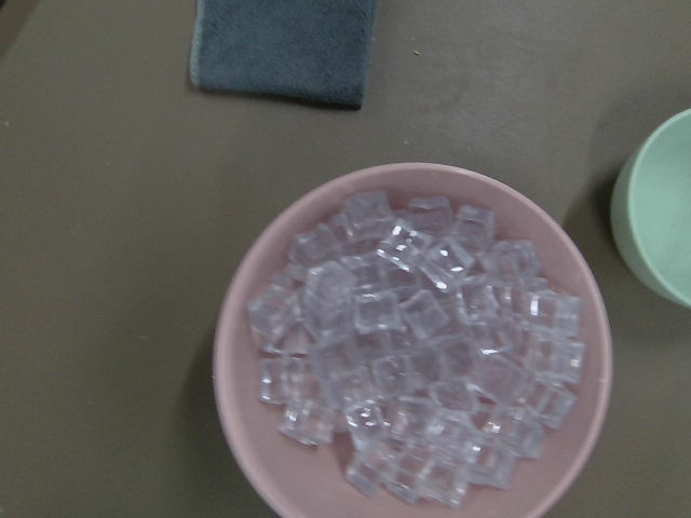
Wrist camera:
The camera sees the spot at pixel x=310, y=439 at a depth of 288 mm.
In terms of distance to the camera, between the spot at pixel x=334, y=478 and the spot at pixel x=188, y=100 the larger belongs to the spot at pixel x=188, y=100.
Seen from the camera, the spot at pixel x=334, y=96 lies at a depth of 354 mm.
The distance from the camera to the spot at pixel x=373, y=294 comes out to 287 mm.
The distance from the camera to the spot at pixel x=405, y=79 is 368 mm.
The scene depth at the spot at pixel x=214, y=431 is 339 mm.
